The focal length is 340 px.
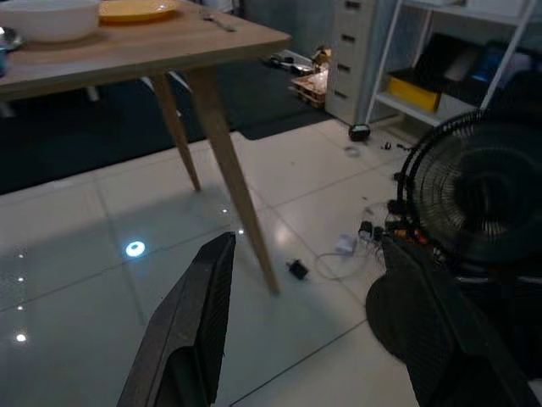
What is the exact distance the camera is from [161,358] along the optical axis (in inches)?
2.60

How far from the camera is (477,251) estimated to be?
26.53 inches

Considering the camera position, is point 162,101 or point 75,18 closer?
point 75,18

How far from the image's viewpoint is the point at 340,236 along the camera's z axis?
1197 millimetres

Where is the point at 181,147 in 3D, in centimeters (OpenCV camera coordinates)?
(-31.1, -18.1, 119.6)

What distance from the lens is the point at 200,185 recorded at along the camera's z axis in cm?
139.5

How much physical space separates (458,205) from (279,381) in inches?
21.99

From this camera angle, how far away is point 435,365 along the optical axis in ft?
0.243

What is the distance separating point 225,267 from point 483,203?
0.697 meters

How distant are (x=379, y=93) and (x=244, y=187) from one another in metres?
1.203

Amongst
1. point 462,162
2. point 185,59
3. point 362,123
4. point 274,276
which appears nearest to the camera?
point 185,59

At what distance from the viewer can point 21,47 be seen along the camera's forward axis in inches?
19.64

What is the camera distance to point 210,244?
106 mm

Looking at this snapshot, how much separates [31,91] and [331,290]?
862 millimetres

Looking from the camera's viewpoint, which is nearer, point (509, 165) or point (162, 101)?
point (509, 165)

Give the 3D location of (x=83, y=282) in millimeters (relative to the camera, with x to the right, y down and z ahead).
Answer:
(-546, 239, 999)

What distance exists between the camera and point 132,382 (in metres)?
0.062

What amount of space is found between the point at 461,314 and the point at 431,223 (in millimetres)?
700

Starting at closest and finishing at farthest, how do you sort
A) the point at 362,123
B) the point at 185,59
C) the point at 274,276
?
the point at 185,59, the point at 274,276, the point at 362,123

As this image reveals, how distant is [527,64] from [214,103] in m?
1.278

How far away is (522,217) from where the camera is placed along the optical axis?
621 millimetres

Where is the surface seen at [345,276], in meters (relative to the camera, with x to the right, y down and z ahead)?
(0.227, 0.233, 1.057)
